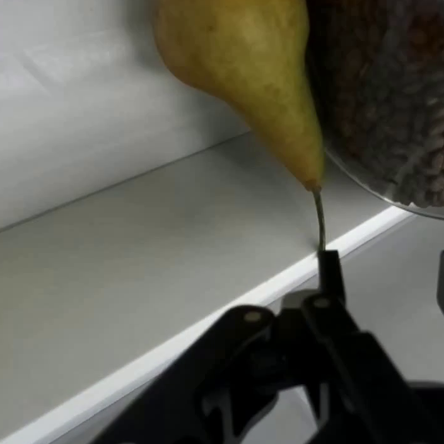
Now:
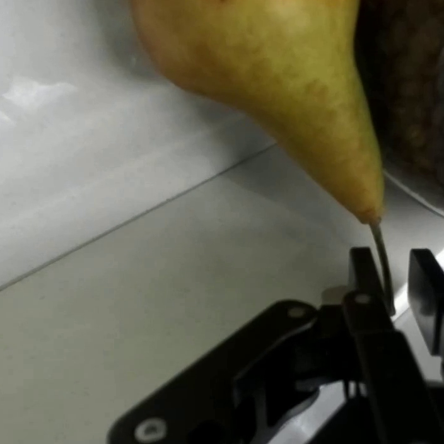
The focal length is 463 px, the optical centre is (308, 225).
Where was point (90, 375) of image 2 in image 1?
[102, 274]
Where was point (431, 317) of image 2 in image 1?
moved
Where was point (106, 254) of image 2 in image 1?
[119, 197]
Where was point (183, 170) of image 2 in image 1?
[181, 141]
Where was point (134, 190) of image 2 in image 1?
[143, 152]
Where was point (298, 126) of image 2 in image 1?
[260, 114]
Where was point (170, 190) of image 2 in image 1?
[170, 155]
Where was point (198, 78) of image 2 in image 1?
[192, 76]
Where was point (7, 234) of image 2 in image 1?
[51, 173]
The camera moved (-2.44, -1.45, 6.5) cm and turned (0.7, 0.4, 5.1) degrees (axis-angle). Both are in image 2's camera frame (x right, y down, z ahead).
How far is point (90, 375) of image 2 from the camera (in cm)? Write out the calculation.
Same point in image 1: (102, 274)
Lens distortion: small
Corrected for the turn = (102, 274) rotated by (-0.7, -0.4, -5.1) degrees = (103, 298)
Parallax in y = 298 - 375 = -77 px
Pixels from centre = 298 - 225 = 73 px
Depth = (focal length · move down - pixels from centre · move ahead) / parallax = (463 · (-1.45) - 73 · 6.5) / (-77) = (-671.35 - 474.5) / (-77) = -1145.85 / (-77) = 14.9 cm
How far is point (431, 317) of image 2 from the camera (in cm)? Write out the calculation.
Same point in image 1: it moved, so can't triangulate
Depth by eye ≈ 14.5 cm
